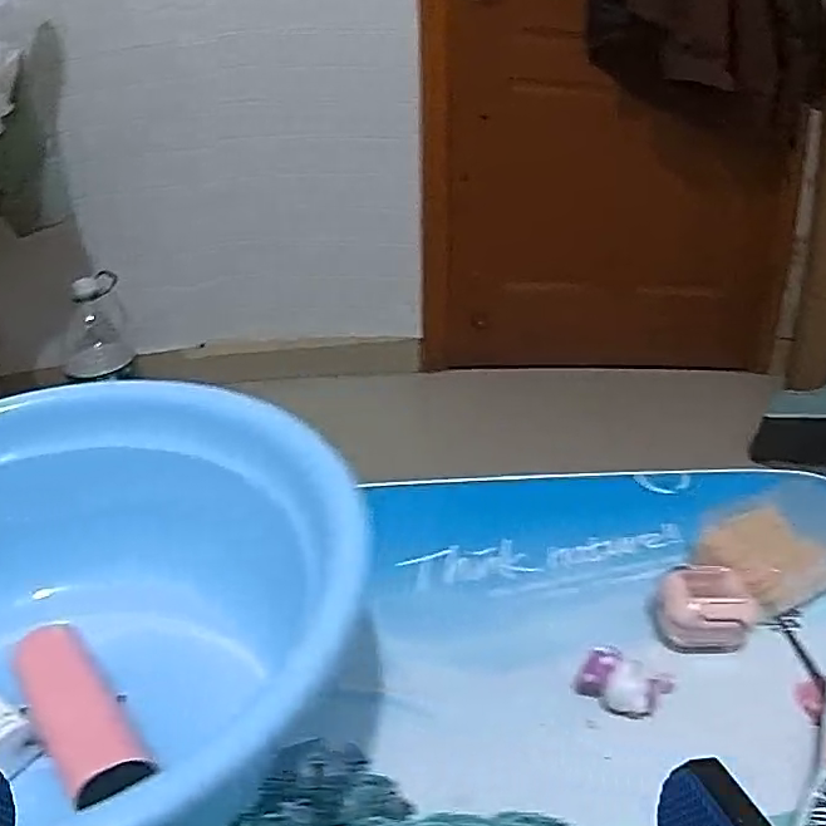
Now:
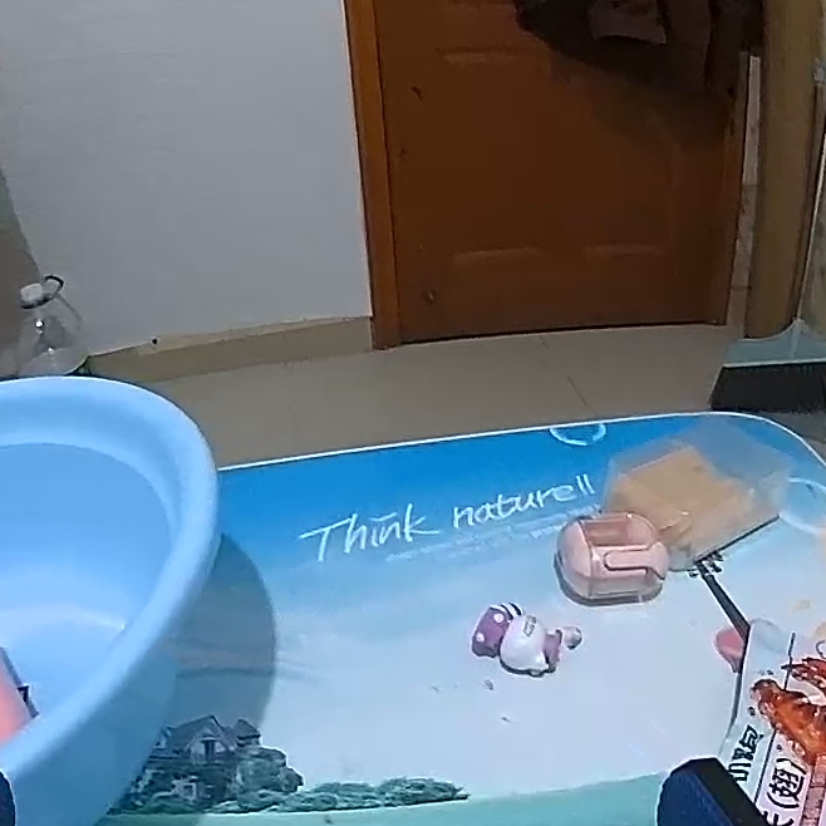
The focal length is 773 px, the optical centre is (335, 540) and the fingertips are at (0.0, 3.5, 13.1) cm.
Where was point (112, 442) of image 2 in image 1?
[230, 454]
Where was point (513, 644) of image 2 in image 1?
[616, 686]
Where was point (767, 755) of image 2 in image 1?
out of view
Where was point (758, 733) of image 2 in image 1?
out of view
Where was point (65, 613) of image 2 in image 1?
[169, 623]
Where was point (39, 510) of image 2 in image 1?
[143, 515]
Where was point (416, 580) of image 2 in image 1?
[517, 616]
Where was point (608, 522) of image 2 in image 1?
[703, 574]
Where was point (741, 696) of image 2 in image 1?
[821, 748]
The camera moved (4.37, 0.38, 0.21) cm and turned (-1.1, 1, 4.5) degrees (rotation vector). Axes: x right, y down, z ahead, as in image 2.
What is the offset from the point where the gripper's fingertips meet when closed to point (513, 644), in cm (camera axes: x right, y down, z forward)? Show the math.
In image 1: (616, 686)
Lens distortion: too large to triangulate
Depth ≈ 29.5 cm
Right of the camera ≈ 7.0 cm
Down from the camera ≈ 4.1 cm
From the fingertips = (right, down, depth) − fingertips = (7.0, 4.1, 29.5) − (0.0, 3.5, 13.1) = (7.0, 0.6, 16.4) cm
Is that point where the fingertips would close? no
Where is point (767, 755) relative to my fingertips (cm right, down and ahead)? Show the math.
In image 1: out of view, so can't triangulate
Depth ≈ 24.3 cm
Right of the camera ≈ 15.8 cm
Down from the camera ≈ 7.9 cm
From the fingertips = (right, down, depth) − fingertips = (15.8, 7.9, 24.3) − (0.0, 3.5, 13.1) = (15.8, 4.4, 11.2) cm
Is that point where the fingertips would close? no
